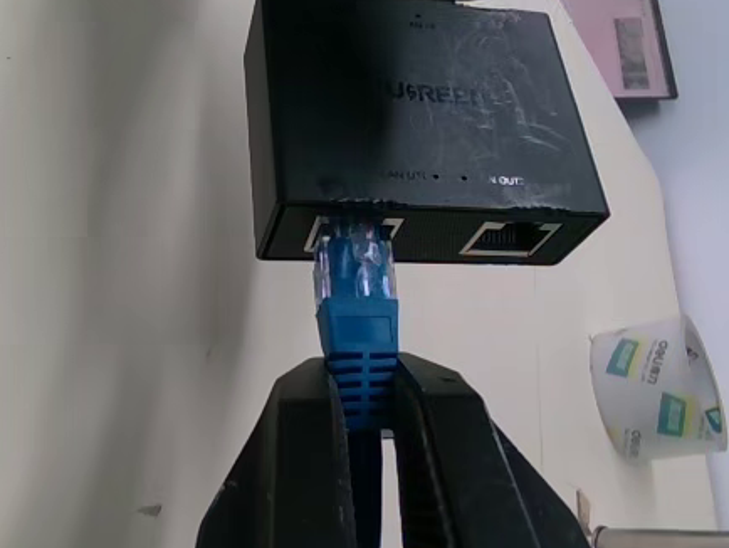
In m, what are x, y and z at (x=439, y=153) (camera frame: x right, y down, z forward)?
(0.012, -0.019, 0.110)

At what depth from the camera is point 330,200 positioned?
10.0 centimetres

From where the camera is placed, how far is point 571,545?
6.4cm

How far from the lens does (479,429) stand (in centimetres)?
7.6

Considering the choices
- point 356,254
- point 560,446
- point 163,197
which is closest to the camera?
point 356,254

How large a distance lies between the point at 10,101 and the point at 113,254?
0.04m

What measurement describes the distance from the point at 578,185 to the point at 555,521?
66mm

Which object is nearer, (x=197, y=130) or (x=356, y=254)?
(x=356, y=254)

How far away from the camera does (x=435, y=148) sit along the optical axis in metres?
0.11

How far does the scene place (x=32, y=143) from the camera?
6.20 inches

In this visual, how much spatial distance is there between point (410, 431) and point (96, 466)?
0.09m

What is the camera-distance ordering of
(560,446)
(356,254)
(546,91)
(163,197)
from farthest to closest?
(560,446) → (163,197) → (546,91) → (356,254)

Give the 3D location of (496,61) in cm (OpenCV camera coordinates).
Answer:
(2.3, -3.8, 12.5)

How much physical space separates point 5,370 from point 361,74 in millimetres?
94

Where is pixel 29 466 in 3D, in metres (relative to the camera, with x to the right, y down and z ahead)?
(-0.069, 0.040, 0.128)

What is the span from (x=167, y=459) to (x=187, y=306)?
45 millimetres

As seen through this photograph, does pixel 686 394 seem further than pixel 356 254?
Yes

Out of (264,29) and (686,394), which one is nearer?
(264,29)

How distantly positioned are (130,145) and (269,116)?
0.317 ft

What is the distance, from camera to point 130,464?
0.493ft

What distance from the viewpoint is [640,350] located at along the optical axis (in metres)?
0.45

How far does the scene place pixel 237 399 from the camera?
18.9 cm

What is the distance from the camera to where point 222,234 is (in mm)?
206
